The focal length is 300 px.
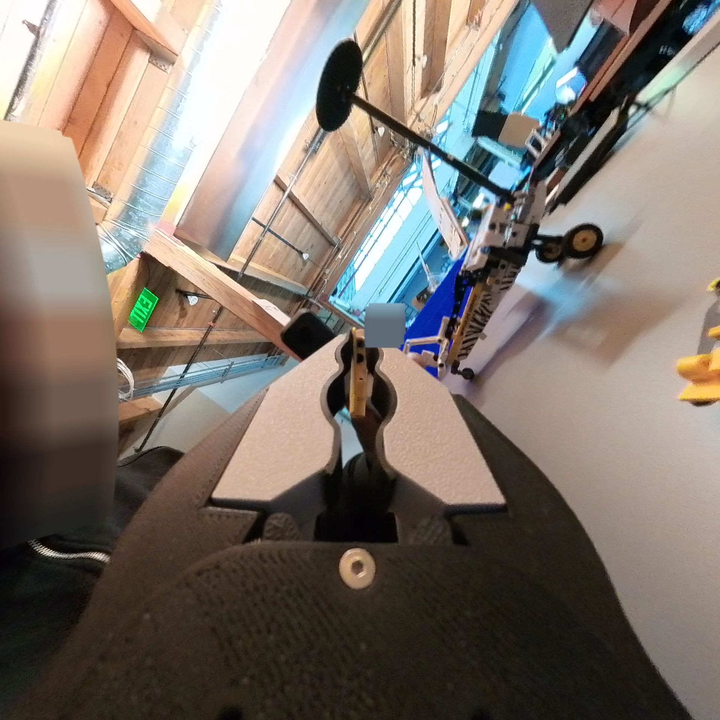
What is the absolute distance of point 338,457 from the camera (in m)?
0.073

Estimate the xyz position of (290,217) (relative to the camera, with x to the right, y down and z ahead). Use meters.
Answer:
(-1.109, -2.258, 4.792)

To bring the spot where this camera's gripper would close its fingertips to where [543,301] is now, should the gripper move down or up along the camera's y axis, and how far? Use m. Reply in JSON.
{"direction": "up", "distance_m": 0.046}

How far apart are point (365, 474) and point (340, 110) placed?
83.14 inches

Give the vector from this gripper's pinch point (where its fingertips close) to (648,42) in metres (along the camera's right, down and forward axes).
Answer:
(1.414, -1.543, 1.328)

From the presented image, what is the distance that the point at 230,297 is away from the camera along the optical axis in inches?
88.93

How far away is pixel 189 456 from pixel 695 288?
0.212 metres

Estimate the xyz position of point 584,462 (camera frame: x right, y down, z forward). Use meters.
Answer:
(0.097, 0.045, 0.131)

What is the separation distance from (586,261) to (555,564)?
31.3 centimetres

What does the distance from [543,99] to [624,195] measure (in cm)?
664.1

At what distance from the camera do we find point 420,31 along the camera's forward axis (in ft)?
15.060

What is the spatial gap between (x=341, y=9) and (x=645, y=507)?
3.408m

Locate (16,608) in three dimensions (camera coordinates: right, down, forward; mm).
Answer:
(-220, 159, 193)

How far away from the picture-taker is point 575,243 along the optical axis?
10.76 inches

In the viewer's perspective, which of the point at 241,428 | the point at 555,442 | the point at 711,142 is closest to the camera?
the point at 241,428

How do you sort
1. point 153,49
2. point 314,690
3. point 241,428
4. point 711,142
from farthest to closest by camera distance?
1. point 153,49
2. point 711,142
3. point 241,428
4. point 314,690

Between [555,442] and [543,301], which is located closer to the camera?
[555,442]

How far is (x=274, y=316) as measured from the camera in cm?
220.3

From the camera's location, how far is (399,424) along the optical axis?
0.083 meters

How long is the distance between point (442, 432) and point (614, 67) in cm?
249.6

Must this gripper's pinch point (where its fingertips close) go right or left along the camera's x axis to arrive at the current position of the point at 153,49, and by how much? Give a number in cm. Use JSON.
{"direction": "left", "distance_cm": 143.5}

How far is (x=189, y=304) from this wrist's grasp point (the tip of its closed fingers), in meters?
4.514

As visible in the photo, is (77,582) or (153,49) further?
(153,49)

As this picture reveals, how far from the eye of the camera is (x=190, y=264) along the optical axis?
228.2 cm

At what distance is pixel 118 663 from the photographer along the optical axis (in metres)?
0.040

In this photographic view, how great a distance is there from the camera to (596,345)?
17.8cm

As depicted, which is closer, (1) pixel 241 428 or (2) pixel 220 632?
(2) pixel 220 632
